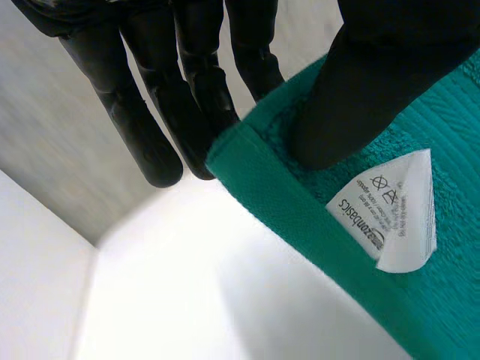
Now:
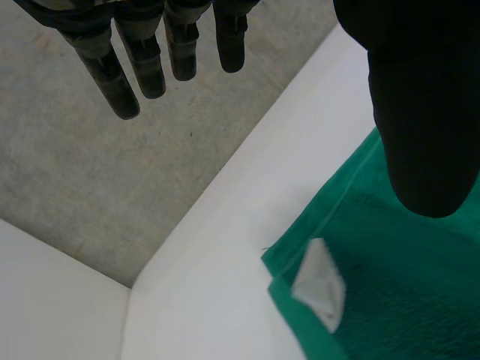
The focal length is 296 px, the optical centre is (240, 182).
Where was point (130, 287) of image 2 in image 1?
[93, 243]
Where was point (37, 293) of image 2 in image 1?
[16, 236]
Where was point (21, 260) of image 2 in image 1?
[2, 202]
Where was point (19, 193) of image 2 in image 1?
[7, 136]
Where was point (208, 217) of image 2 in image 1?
[185, 201]
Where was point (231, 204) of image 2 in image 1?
[210, 195]
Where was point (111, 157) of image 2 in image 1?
[106, 124]
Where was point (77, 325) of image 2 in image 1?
[50, 271]
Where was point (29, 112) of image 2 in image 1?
[37, 63]
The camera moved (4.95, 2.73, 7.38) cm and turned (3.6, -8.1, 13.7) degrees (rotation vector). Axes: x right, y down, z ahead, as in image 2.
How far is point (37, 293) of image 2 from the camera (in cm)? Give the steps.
Match in image 1: (16, 236)
Lens distortion: small
Without the rotation = (16, 236) rotated by (-3.6, 8.1, -13.7) degrees = (92, 293)
Shift in x = 92 - 37 = 55 px
Pixels from centre = 92 - 240 = -148 px
Depth = (focal length × move right - pixels from centre × move ahead) / shift = (296 × 4.95 - (-148) × 7.38) / 55 = (1465.2 - (-1092.24)) / 55 = 2557.44 / 55 = 46.5 cm
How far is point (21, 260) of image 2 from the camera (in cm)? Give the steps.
Match in image 1: (2, 202)
Lens distortion: small
Without the rotation = (2, 202) rotated by (-3.6, 8.1, -13.7) degrees = (74, 265)
Shift in x = 74 - 21 = 53 px
Pixels from centre = 74 - 240 = -166 px
Depth = (focal length × move right - pixels from centre × move ahead) / shift = (296 × 4.95 - (-166) × 7.38) / 53 = (1465.2 - (-1225.08)) / 53 = 2690.28 / 53 = 50.8 cm
